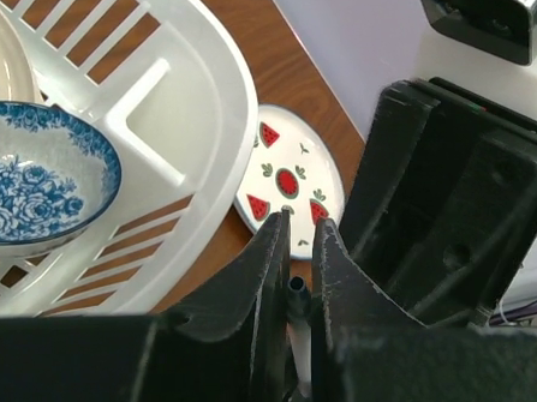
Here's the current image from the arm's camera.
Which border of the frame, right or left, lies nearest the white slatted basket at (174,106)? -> left
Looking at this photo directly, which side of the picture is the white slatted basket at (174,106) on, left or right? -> left
